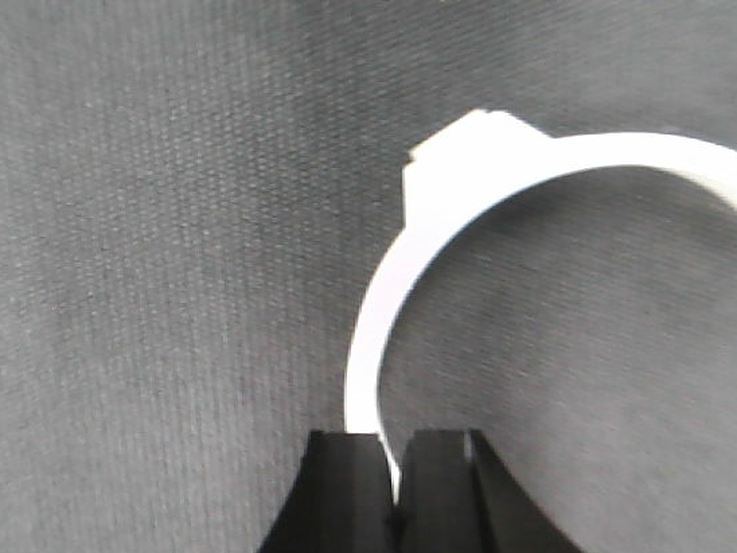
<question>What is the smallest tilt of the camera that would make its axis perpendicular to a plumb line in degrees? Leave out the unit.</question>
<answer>78</answer>
